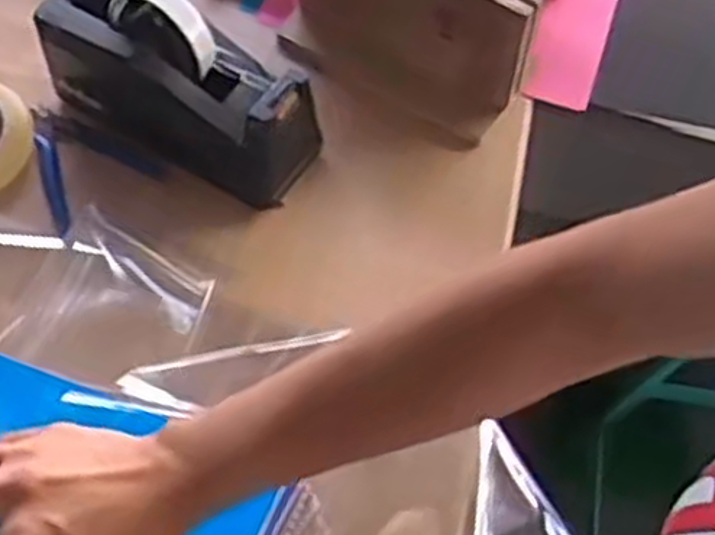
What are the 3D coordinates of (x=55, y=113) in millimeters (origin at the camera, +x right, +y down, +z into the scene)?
(-243, -124, 825)

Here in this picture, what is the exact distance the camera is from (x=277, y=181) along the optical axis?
0.77m

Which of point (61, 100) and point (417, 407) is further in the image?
point (61, 100)

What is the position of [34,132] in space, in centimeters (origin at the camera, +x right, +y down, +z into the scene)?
(-25.3, -10.6, 80.2)

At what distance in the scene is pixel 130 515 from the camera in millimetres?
467

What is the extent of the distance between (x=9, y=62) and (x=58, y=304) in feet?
0.80

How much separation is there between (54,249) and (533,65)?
1.332ft

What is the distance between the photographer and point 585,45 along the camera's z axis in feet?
2.84

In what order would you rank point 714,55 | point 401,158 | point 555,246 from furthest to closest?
point 714,55, point 401,158, point 555,246

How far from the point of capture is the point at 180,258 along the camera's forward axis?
741 millimetres

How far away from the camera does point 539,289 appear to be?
0.45m

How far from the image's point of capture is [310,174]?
0.79m

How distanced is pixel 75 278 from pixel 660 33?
767mm

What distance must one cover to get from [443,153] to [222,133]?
0.18 metres

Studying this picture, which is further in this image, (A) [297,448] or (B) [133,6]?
(B) [133,6]

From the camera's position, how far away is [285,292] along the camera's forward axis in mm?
723

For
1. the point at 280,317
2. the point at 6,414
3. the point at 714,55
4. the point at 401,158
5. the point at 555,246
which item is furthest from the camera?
the point at 714,55

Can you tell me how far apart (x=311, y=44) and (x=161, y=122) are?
17.5 centimetres

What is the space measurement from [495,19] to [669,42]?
20.35 inches

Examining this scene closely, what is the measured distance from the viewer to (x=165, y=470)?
480 millimetres

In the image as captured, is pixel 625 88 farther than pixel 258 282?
Yes

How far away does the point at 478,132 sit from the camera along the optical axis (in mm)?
815

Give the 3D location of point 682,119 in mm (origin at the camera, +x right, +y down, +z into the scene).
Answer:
(418, -191, 1316)
